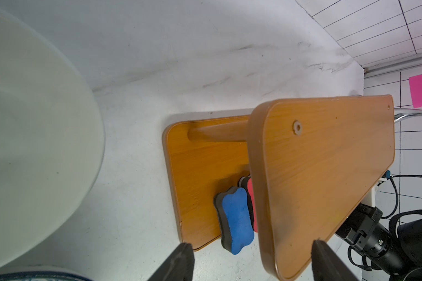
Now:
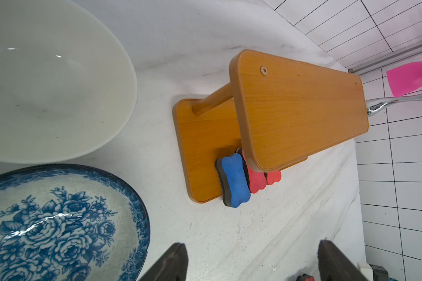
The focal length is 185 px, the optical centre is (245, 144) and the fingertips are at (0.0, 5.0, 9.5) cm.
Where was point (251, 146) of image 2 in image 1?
[274, 248]
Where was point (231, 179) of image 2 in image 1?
[233, 221]
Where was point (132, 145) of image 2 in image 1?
[105, 190]
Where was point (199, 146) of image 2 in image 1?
[194, 181]
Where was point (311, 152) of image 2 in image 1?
[339, 222]
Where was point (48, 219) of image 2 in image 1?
out of view
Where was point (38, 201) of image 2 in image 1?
out of view
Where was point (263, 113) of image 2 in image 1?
[292, 195]
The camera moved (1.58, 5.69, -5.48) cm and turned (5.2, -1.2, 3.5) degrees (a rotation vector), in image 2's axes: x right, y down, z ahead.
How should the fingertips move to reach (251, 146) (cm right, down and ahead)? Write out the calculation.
In image 1: (274, 248)
Lens distortion: small
Corrected for the turn = (274, 248) rotated by (-5.2, 1.2, -3.5) degrees = (287, 270)
Disparity in y = 270 - 146 = 124 px
Pixels from centre = 270 - 144 = 126 px
Depth = (focal length * move down - pixels from centre * move ahead) / disparity = (185 * 5.69 - 126 * (-5.48)) / 124 = (1052.65 - (-690.48)) / 124 = 1743.13 / 124 = 14.1 cm
Right of the camera = (x - centre x) * depth / focal length = (251 - 245) * 14.1 / 185 = 0.5 cm
Down from the camera = (y - centre y) * depth / focal length = (146 - 144) * 14.1 / 185 = 0.2 cm
Offset = (right, down, depth) - fingertips = (0.5, 0.2, 14.1) - (0.0, 5.0, 9.5) = (0.5, -4.8, 4.6) cm
If I closed now, would that point be between the fingertips? no
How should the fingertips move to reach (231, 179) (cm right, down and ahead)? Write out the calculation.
In image 1: (233, 221)
Lens distortion: small
Corrected for the turn = (233, 221) rotated by (-5.2, 1.2, -3.5) degrees = (242, 242)
Disparity in y = 242 - 179 = 63 px
Pixels from centre = 242 - 144 = 98 px
Depth = (focal length * move down - pixels from centre * move ahead) / disparity = (185 * 5.69 - 98 * (-5.48)) / 63 = (1052.65 - (-537.04)) / 63 = 1589.69 / 63 = 25.2 cm
Right of the camera: about -1.9 cm
Down from the camera: about 4.5 cm
Offset = (right, down, depth) - fingertips = (-1.9, 4.5, 25.2) - (0.0, 5.0, 9.5) = (-1.9, -0.5, 15.7) cm
If I closed now, would that point be between the fingertips? no
